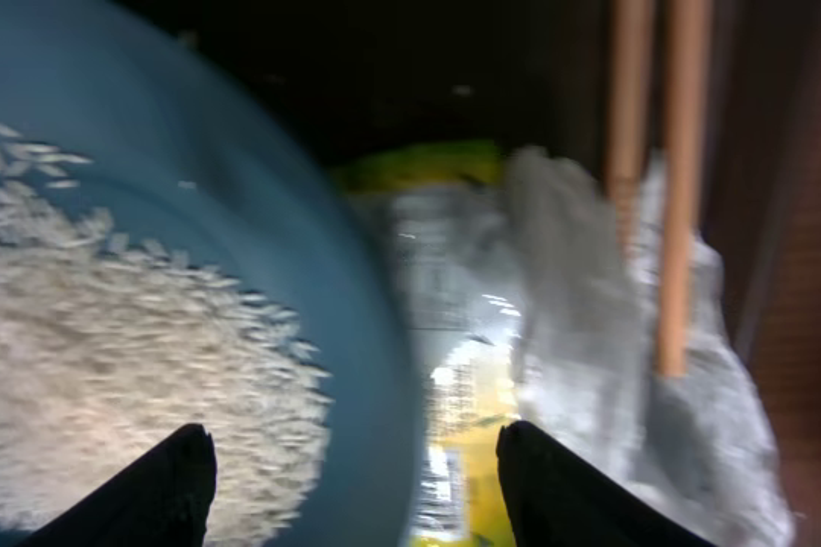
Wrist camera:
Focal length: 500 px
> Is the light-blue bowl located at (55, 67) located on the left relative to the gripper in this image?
Yes
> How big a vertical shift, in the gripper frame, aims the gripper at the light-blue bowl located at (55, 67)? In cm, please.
6.5 cm up
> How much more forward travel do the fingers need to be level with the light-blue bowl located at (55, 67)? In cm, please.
5.9 cm
